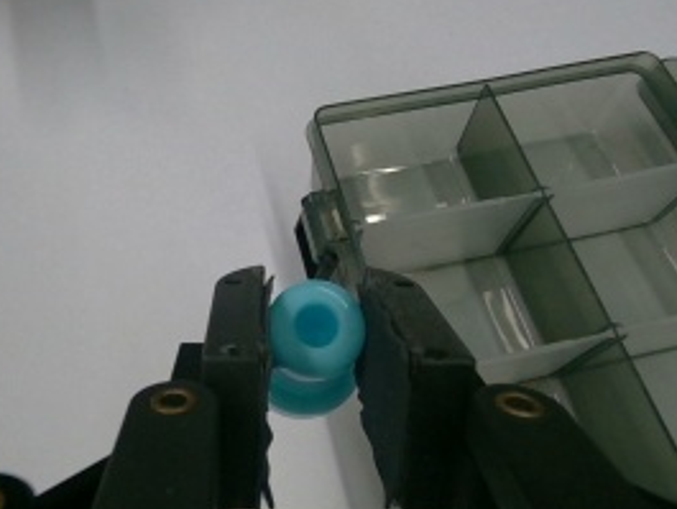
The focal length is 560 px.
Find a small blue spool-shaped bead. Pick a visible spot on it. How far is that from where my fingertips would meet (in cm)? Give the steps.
Where the fingertips would meet: at (301, 303), depth ≈ 11.2 cm
Small blue spool-shaped bead: at (312, 346), depth ≈ 9.5 cm
Ahead = object depth - fingertip depth = 9.5 - 11.2 = -1.7 cm
Right of the fingertips ≈ 0.1 cm
Down from the fingertips ≈ 0.6 cm
Straight-line distance = sqrt(ahead^2 + right^2 + down^2) = sqrt((-1.7)^2 + 0.1^2 + 0.6^2) = 1.8 cm
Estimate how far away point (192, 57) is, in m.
0.26
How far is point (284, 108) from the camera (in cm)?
24.7
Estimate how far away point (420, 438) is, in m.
0.07
